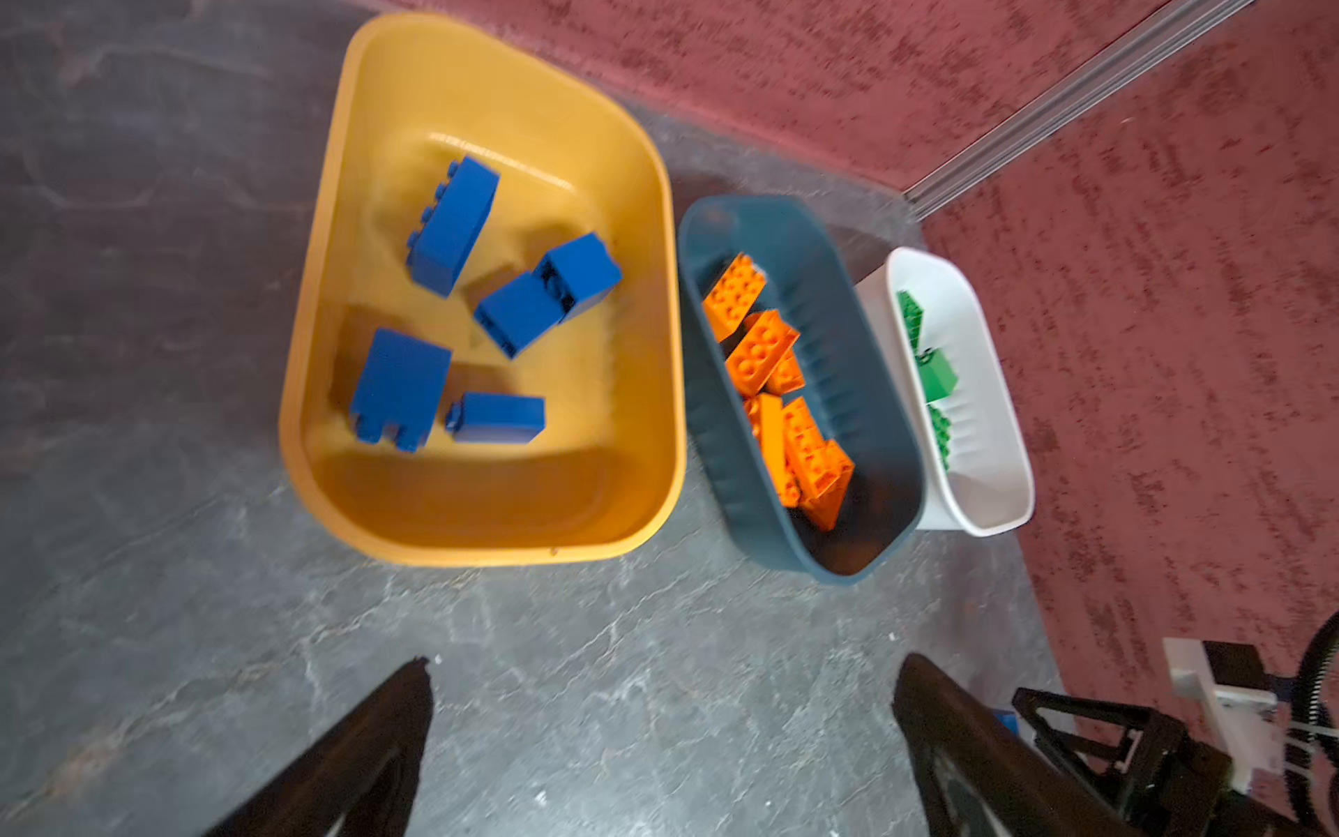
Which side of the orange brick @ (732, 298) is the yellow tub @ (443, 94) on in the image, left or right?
Left.
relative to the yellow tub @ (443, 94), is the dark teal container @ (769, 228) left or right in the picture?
Right.
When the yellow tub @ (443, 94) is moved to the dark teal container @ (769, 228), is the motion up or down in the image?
Down.
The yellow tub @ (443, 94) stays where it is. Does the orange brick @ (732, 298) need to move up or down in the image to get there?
Up.
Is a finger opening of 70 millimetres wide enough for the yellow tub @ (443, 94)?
No.
